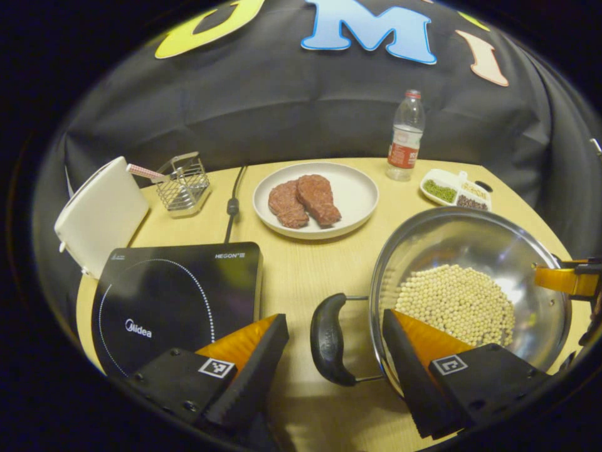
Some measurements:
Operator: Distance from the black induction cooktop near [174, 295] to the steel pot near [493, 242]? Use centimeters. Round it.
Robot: 40 centimeters
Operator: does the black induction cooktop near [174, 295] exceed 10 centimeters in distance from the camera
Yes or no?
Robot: Yes
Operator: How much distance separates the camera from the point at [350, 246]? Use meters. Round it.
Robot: 0.27 meters
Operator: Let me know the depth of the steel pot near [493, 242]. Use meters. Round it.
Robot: 0.17 meters
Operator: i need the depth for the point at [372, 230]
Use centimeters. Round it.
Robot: 29 centimeters
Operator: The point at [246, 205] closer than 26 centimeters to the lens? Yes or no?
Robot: No
